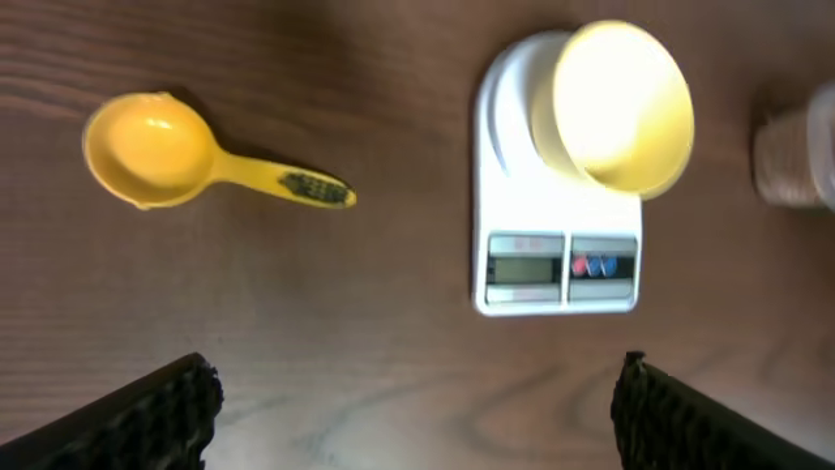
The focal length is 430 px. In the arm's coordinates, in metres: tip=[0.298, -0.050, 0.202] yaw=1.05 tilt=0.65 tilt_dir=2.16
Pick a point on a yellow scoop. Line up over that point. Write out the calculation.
Yellow scoop: pixel (144, 148)
Spot straight below the gripper: (321, 315)
Offset right in the picture ≈ -0.110 m
Offset up in the picture ≈ 0.102 m
Picture right, in the arm's axes = (cos(yaw), sin(yaw)) = (cos(1.05), sin(1.05)) = (0.498, 0.867)
Picture up, in the arm's axes = (-sin(yaw), cos(yaw)) = (-0.867, 0.498)
Move = offset right × picture right + offset up × picture up = -0.110 × (0.498, 0.867) + 0.102 × (-0.867, 0.498) = (-0.143, -0.045) m
Target = tip + move = (0.298, -0.050) + (-0.143, -0.045) = (0.155, -0.095) m
Length of the move = √((-0.143)² + (-0.045)²) = 0.150 m
Lined up already (within 0.02 m)? 0.150 ≥ 0.02, so no
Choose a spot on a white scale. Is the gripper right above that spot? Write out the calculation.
White scale: pixel (523, 196)
Spot straight below the gripper: (321, 315)
Offset right in the picture ≈ 0.145 m
Offset up in the picture ≈ 0.089 m
Picture right, in the arm's axes = (cos(yaw), sin(yaw)) = (cos(1.05), sin(1.05)) = (0.498, 0.867)
Picture up, in the arm's axes = (-sin(yaw), cos(yaw)) = (-0.867, 0.498)
Move = offset right × picture right + offset up × picture up = 0.145 × (0.498, 0.867) + 0.089 × (-0.867, 0.498) = (-0.005, 0.170) m
Target = tip + move = (0.298, -0.050) + (-0.005, 0.170) = (0.293, 0.120) m
Length of the move = √((-0.005)² + 0.170²) = 0.170 m
Lined up (within 0.02 m)? 0.170 ≥ 0.02, so no
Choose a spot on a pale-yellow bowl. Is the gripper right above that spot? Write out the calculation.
Pale-yellow bowl: pixel (620, 106)
Spot straight below the gripper: (321, 315)
Offset right in the picture ≈ 0.219 m
Offset up in the picture ≈ 0.163 m
Picture right, in the arm's axes = (cos(yaw), sin(yaw)) = (cos(1.05), sin(1.05)) = (0.498, 0.867)
Picture up, in the arm's axes = (-sin(yaw), cos(yaw)) = (-0.867, 0.498)
Move = offset right × picture right + offset up × picture up = 0.219 × (0.498, 0.867) + 0.163 × (-0.867, 0.498) = (-0.032, 0.271) m
Target = tip + move = (0.298, -0.050) + (-0.032, 0.271) = (0.266, 0.221) m
Length of the move = √((-0.032)² + 0.271²) = 0.273 m
Lined up (within 0.02 m)? 0.273 ≥ 0.02, so no
